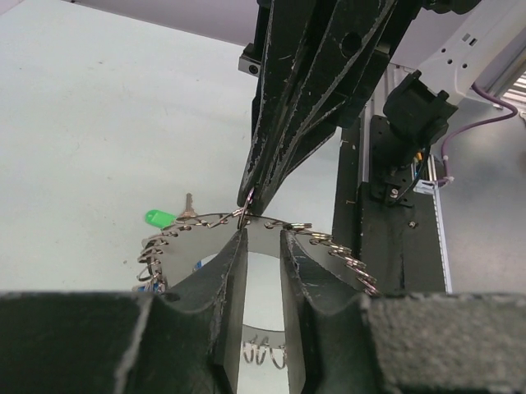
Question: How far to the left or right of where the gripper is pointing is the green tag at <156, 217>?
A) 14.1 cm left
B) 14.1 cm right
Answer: A

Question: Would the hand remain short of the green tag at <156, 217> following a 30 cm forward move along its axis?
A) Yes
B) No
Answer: B

